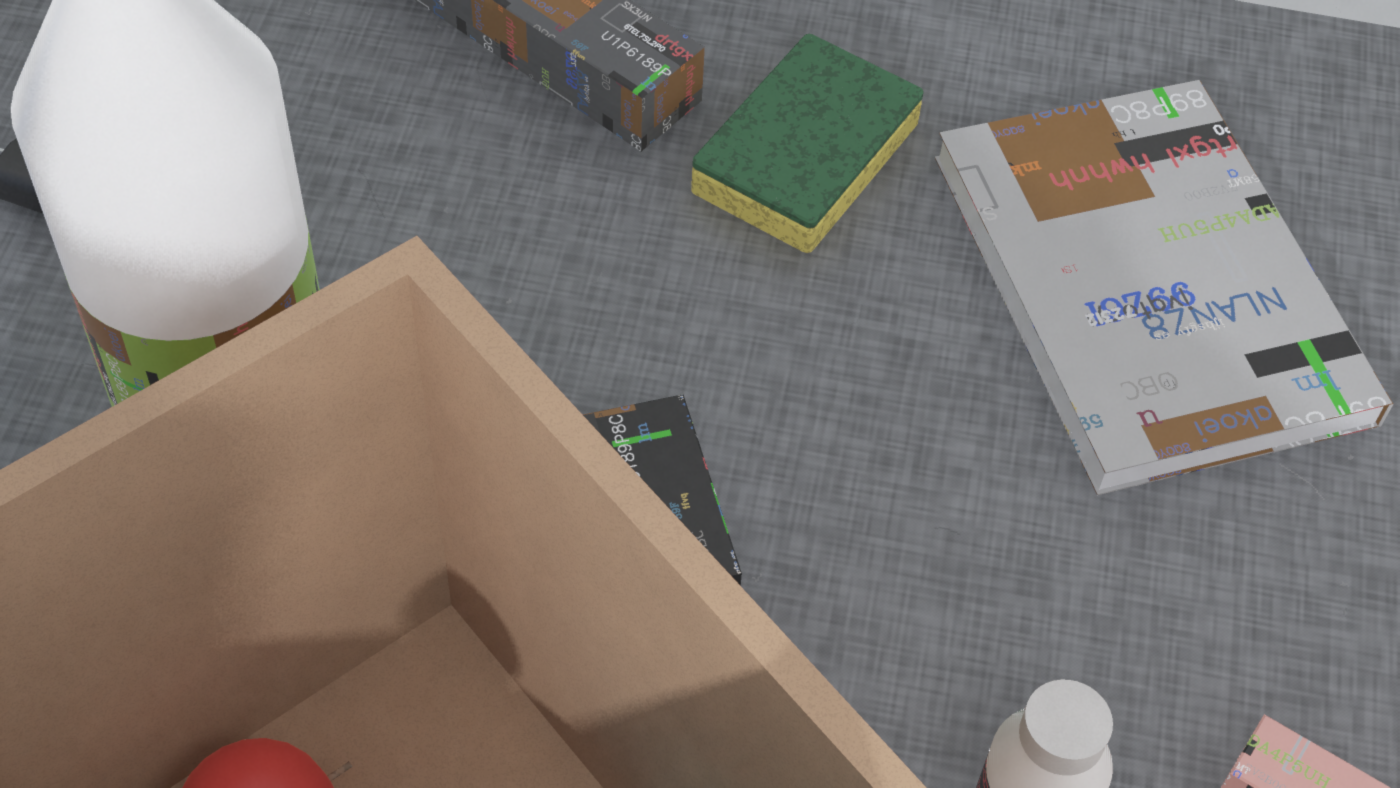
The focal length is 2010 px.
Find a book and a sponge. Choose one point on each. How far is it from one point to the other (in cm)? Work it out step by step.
Book: pixel (1157, 286), depth: about 91.6 cm
Sponge: pixel (806, 142), depth: about 95.0 cm
Offset across the image: about 17.2 cm
Depth offset = 95.0 - 91.6 = 3.4 cm
Straight-line distance = sqrt(offset across the image^2 + depth offset^2) = sqrt(17.2^2 + 3.4^2) = 17.5 cm
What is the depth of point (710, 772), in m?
0.66
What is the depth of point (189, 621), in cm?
70.4
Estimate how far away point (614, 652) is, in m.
0.68
